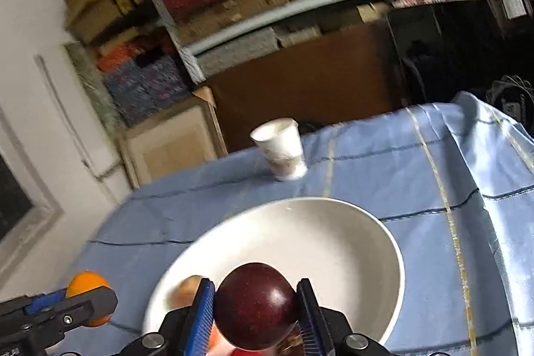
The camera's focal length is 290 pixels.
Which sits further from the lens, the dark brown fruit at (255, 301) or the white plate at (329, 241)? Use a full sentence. Between the dark brown fruit at (255, 301) and the white plate at (329, 241), the one that lies farther from the camera is the white plate.
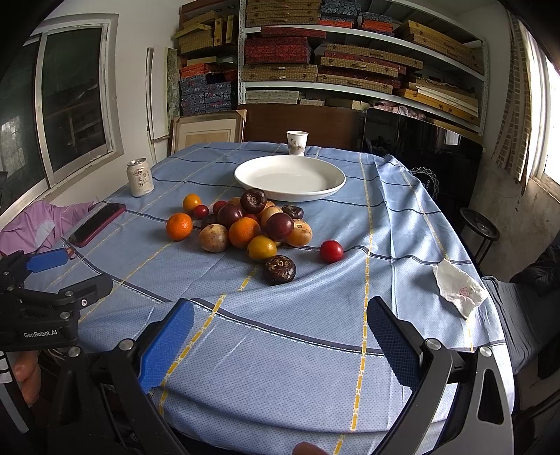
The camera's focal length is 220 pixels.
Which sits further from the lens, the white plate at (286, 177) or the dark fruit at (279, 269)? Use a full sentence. Between the white plate at (286, 177) and the dark fruit at (279, 269), the one that lies farther from the camera is the white plate.
